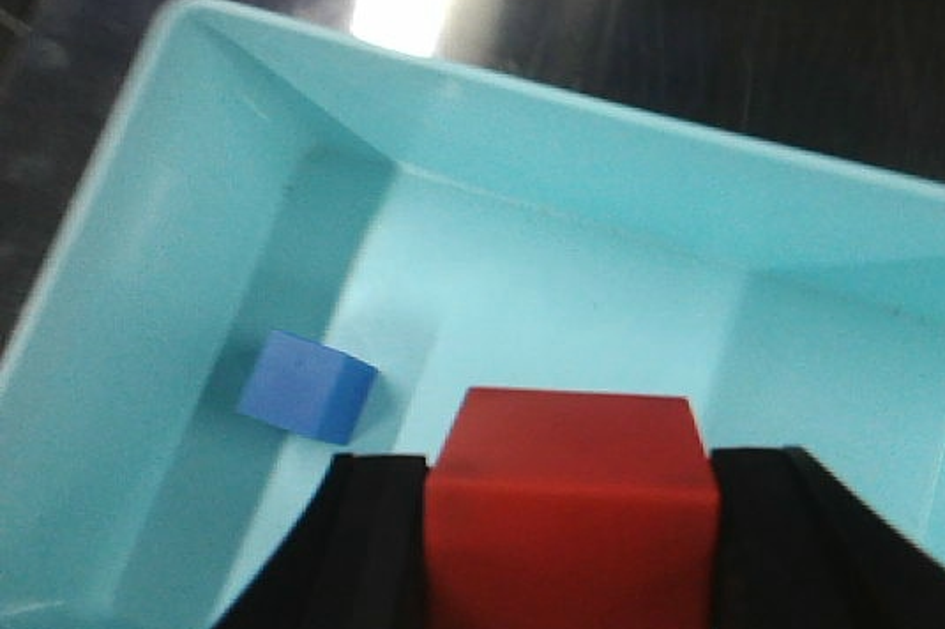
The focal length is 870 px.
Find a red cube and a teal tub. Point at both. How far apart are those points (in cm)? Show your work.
Red cube: pixel (571, 504), depth ~ 10.4 cm
Teal tub: pixel (465, 227), depth ~ 37.4 cm
Difference across the image ~ 6.4 cm
Depth difference = 37.4 - 10.4 = 27.0 cm
Total distance = sqrt(difference across the image**2 + depth difference**2) = sqrt(6.4**2 + 27.0**2) = 27.7 cm
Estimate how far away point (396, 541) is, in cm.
9.7
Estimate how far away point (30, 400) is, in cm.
28.0
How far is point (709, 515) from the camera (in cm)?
10.4
